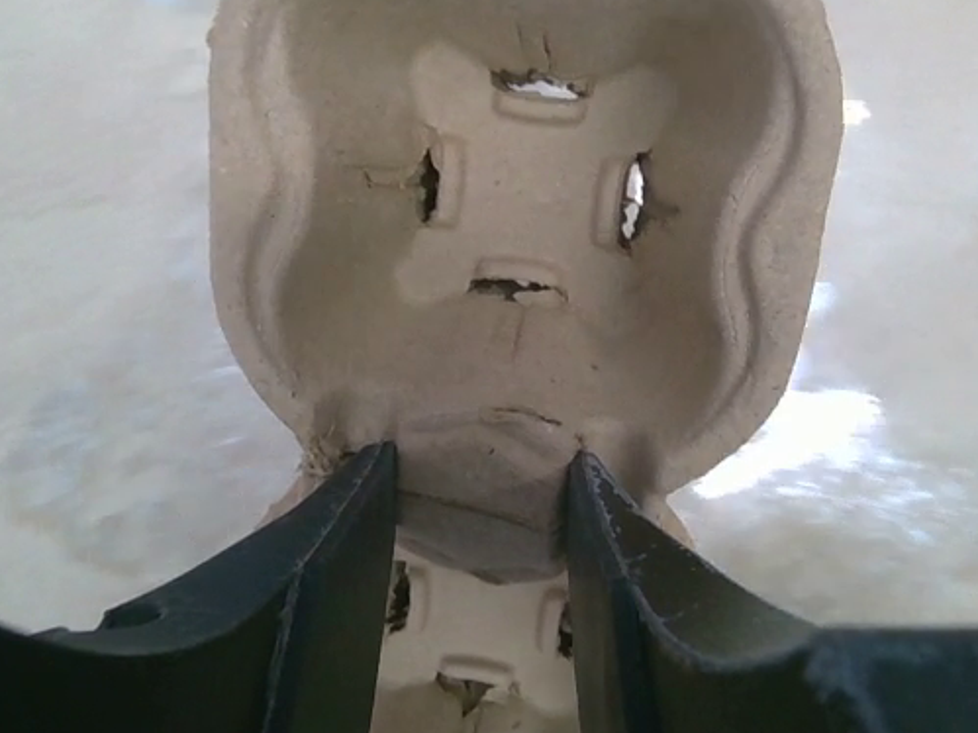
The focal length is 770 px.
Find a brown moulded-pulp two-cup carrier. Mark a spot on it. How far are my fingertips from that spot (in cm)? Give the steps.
Where the fingertips would meet: pixel (479, 459), depth ≈ 14.8 cm
Brown moulded-pulp two-cup carrier: pixel (530, 97), depth ≈ 15.1 cm
Ahead = object depth - fingertip depth = 15.1 - 14.8 = 0.3 cm
Right of the fingertips ≈ 1.0 cm
Down from the fingertips ≈ -7.1 cm
Distance = √(ahead² + right² + down²) = √(0.3² + 1.0² + (-7.1)²) = 7.2 cm
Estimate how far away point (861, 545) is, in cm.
27.8
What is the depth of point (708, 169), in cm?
13.8
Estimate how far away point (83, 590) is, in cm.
28.3
